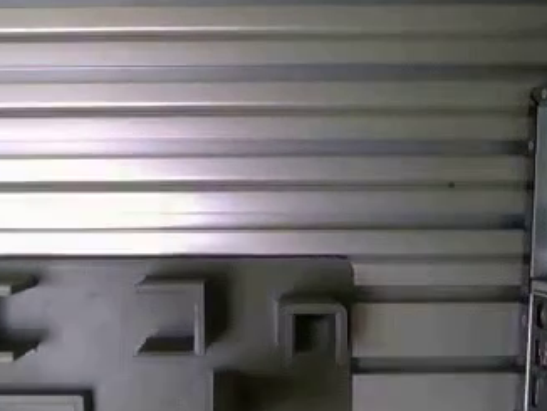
The surface at (344, 338) has a depth from the camera of 0.318 meters.
The straight-line distance between the surface at (312, 24) and the fixture plate at (96, 348) is 0.207 meters.
The fixture plate at (96, 348) lies at roughly 0.345 meters from the camera.
The range from the camera to the surface at (259, 306) is 0.353 meters.
In camera coordinates, the surface at (375, 123) has a depth of 0.363 meters.
